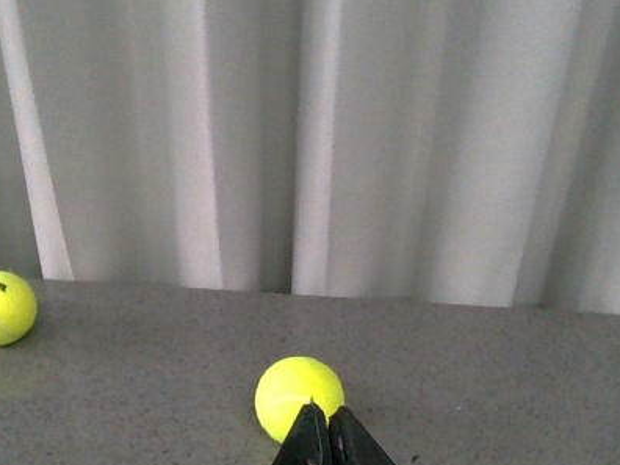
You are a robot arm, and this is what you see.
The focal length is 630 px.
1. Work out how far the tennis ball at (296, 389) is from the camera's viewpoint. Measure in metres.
About 0.442 m.
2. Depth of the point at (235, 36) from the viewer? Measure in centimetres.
About 55.9 cm.
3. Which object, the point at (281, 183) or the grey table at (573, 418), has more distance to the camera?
The point at (281, 183).
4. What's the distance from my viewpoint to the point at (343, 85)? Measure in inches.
About 22.2 in.
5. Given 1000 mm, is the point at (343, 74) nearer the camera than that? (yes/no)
Yes.
